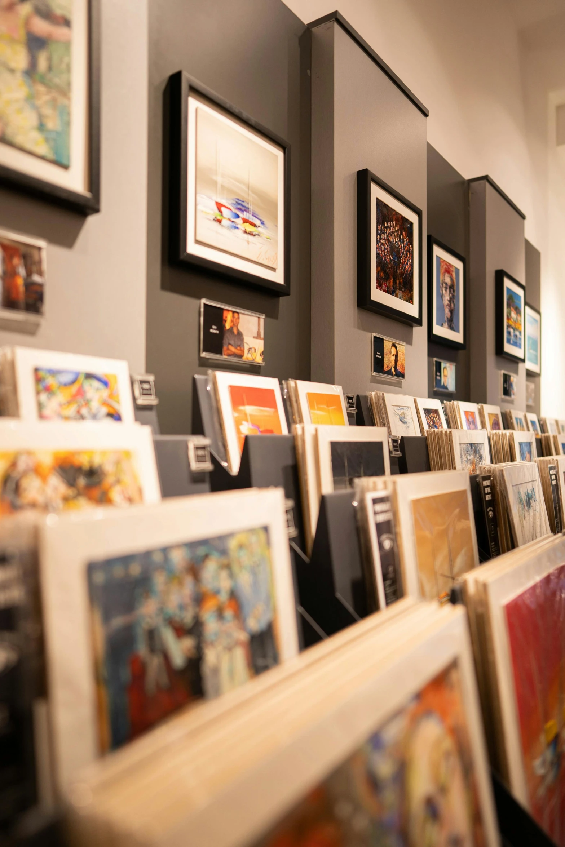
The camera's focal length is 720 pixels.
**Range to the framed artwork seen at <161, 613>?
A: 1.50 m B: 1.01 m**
B

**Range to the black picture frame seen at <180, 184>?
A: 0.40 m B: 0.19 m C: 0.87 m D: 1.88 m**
D

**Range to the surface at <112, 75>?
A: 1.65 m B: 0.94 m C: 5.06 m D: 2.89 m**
A

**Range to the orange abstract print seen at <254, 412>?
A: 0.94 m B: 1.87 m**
B

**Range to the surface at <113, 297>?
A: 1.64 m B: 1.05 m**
A

